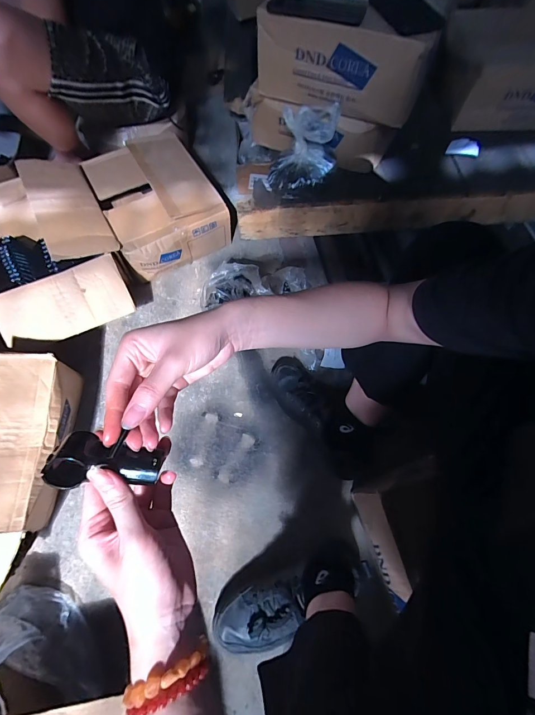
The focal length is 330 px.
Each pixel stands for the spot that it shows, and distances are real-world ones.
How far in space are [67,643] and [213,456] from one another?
0.37 m

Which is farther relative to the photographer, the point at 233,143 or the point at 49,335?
the point at 233,143

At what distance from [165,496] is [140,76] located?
1015 mm

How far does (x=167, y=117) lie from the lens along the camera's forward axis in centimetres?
91.0

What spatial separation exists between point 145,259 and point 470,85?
3.263 ft

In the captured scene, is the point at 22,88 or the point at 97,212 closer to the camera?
the point at 22,88

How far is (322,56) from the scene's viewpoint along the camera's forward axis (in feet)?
2.02

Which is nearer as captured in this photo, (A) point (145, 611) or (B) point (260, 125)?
(A) point (145, 611)

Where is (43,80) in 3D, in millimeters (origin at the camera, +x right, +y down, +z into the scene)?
(-444, -547, 628)

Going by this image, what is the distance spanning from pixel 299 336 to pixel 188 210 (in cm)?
56.1

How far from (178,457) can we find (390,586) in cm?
44.0

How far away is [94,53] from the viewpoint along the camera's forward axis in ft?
2.29

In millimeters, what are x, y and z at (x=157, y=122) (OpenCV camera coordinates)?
(-319, -680, 927)

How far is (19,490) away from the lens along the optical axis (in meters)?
0.54

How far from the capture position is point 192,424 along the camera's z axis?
28.10 inches

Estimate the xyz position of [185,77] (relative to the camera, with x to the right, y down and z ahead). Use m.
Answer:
(-0.275, -0.936, 1.069)

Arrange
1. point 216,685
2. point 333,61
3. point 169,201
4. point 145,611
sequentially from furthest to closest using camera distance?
point 169,201 → point 333,61 → point 216,685 → point 145,611

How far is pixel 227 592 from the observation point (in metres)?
0.58

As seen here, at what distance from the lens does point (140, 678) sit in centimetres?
21.8

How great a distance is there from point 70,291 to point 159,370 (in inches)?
23.08

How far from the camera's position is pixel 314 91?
0.66 metres

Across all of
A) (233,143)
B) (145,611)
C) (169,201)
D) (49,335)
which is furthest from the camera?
(233,143)

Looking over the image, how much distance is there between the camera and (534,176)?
806mm
